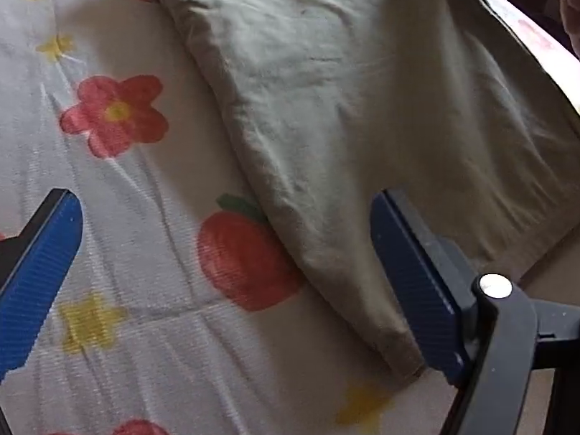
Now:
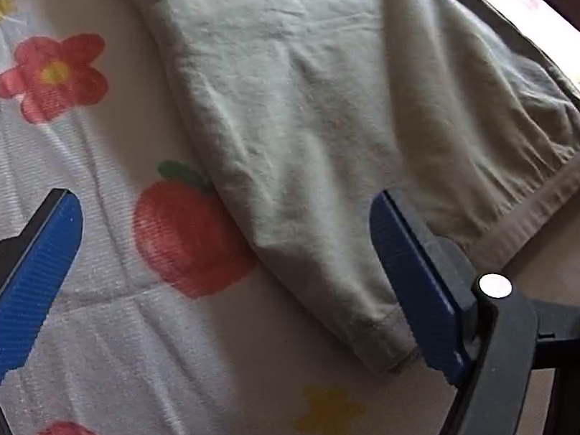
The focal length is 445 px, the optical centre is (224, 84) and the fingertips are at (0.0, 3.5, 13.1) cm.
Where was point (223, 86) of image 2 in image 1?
[271, 131]
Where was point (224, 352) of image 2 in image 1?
[276, 357]
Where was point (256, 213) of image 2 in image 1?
[301, 240]
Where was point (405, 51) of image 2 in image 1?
[431, 93]
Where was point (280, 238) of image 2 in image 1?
[323, 263]
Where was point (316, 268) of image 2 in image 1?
[354, 290]
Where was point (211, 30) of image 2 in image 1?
[259, 81]
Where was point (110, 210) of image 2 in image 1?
[176, 237]
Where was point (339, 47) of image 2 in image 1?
[372, 92]
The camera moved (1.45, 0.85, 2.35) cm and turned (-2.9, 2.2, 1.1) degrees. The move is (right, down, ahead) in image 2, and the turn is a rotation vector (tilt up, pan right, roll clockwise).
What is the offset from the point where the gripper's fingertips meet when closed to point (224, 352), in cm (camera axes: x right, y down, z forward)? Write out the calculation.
Same point in image 1: (276, 357)
Lens distortion: too large to triangulate
Estimated depth ≈ 11.3 cm
Right of the camera ≈ 0.0 cm
Down from the camera ≈ 7.8 cm
From the fingertips = (right, down, depth) − fingertips = (0.0, 7.8, 11.3) − (0.0, 3.5, 13.1) = (0.0, 4.3, -1.8) cm
Between the fingers? no
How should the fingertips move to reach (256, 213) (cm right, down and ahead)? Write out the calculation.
Same point in image 1: (301, 240)
Lens distortion: too large to triangulate
Estimated depth ≈ 13.3 cm
Right of the camera ≈ 1.0 cm
Down from the camera ≈ 4.0 cm
From the fingertips = (right, down, depth) − fingertips = (1.0, 4.0, 13.3) − (0.0, 3.5, 13.1) = (1.0, 0.5, 0.2) cm
Between the fingers? yes
